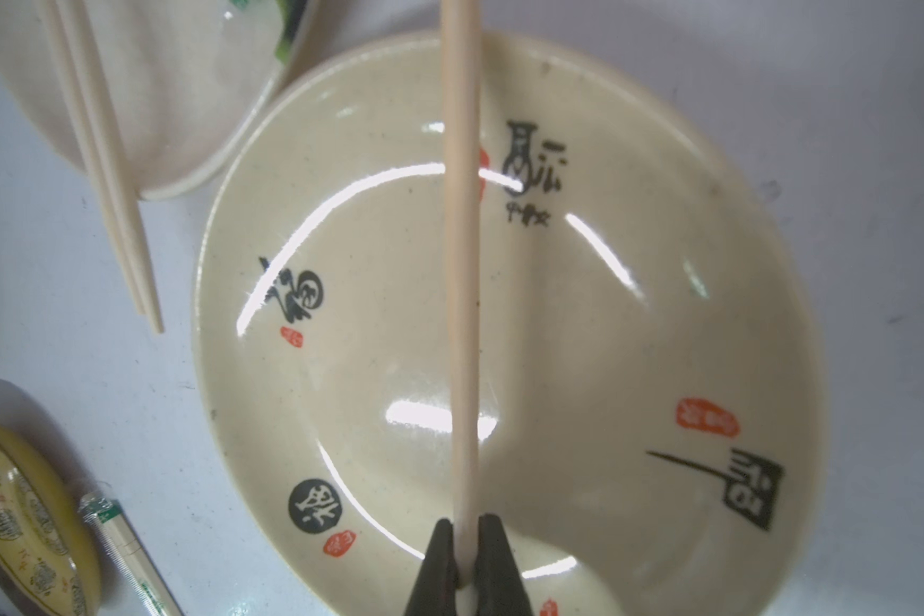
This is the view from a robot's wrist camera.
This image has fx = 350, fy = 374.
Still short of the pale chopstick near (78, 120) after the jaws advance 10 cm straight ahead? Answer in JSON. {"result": false}
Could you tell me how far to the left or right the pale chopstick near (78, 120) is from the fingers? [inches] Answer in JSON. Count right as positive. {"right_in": -4.2}
